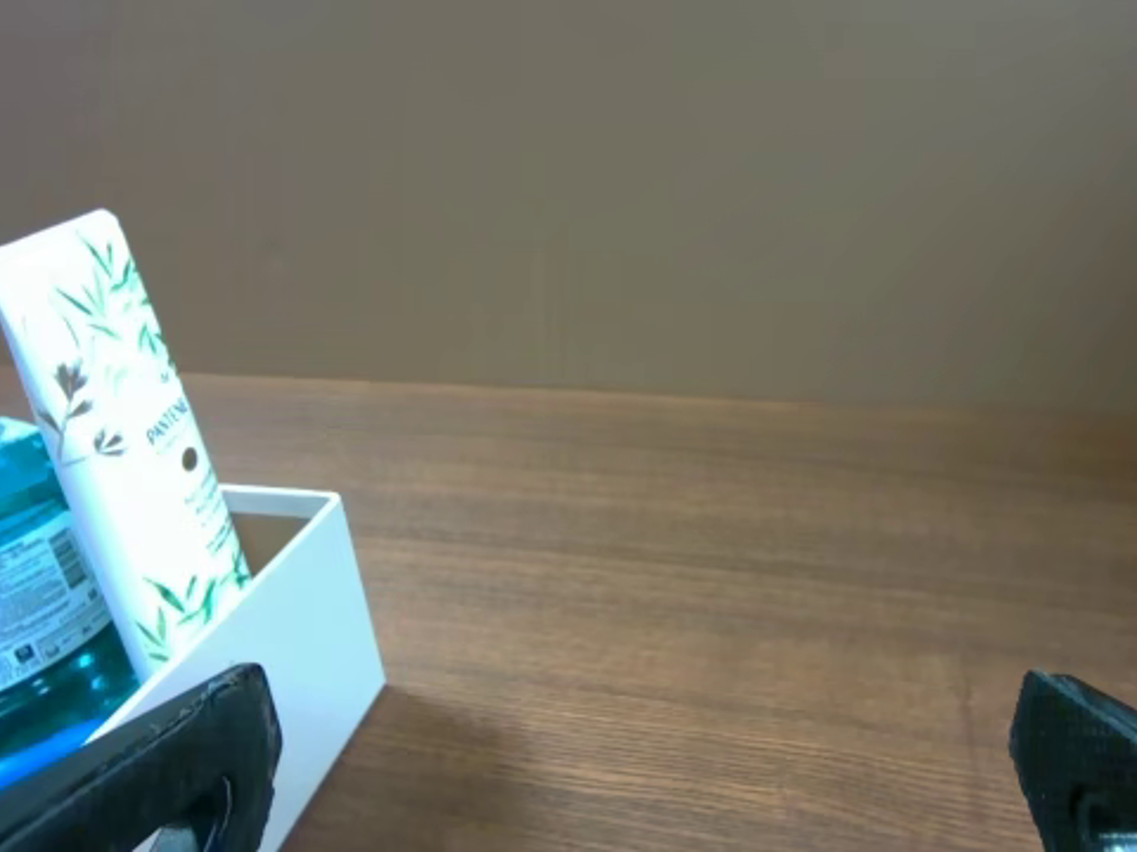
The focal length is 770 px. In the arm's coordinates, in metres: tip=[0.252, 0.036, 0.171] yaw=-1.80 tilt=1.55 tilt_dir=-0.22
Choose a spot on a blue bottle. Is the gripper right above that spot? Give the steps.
Blue bottle: at (22, 666)
Spot straight below the gripper: below the picture
Error right in the picture ≈ -0.248 m
Error up in the picture ≈ 0.148 m
Picture right, in the arm's axes = (cos(yaw), sin(yaw)) = (cos(-1.80), sin(-1.80)) = (-0.227, -0.974)
Picture up, in the arm's axes = (-sin(yaw), cos(yaw)) = (0.974, -0.227)
Move = error right × picture right + error up × picture up = -0.248 × (-0.227, -0.974) + 0.148 × (0.974, -0.227) = (0.200, 0.208) m
New position = tip + move = (0.252, 0.036) + (0.200, 0.208) = (0.452, 0.244) m
Distance to move = √(0.200² + 0.208²) = 0.289 m
Lined up (within 0.02 m)? 0.289 ≥ 0.02, so no
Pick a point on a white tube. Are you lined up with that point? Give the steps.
White tube: at (100, 382)
Spot straight below the gripper: below the picture
Error right in the picture ≈ -0.181 m
Error up in the picture ≈ 0.151 m
Picture right, in the arm's axes = (cos(yaw), sin(yaw)) = (cos(-1.80), sin(-1.80)) = (-0.227, -0.974)
Picture up, in the arm's axes = (-sin(yaw), cos(yaw)) = (0.974, -0.227)
Move = error right × picture right + error up × picture up = -0.181 × (-0.227, -0.974) + 0.151 × (0.974, -0.227) = (0.188, 0.142) m
New position = tip + move = (0.252, 0.036) + (0.188, 0.142) = (0.440, 0.178) m
Distance to move = √(0.188² + 0.142²) = 0.236 m
Lined up (within 0.02 m)? 0.236 ≥ 0.02, so no
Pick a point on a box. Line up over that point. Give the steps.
Box: at (297, 628)
Spot straight below the gripper: below the picture
Error right in the picture ≈ -0.139 m
Error up in the picture ≈ 0.149 m
Picture right, in the arm's axes = (cos(yaw), sin(yaw)) = (cos(-1.80), sin(-1.80)) = (-0.227, -0.974)
Picture up, in the arm's axes = (-sin(yaw), cos(yaw)) = (0.974, -0.227)
Move = error right × picture right + error up × picture up = -0.139 × (-0.227, -0.974) + 0.149 × (0.974, -0.227) = (0.177, 0.102) m
New position = tip + move = (0.252, 0.036) + (0.177, 0.102) = (0.429, 0.138) m
Distance to move = √(0.177² + 0.102²) = 0.204 m
Already lined up (within 0.02 m)? 0.204 ≥ 0.02, so no
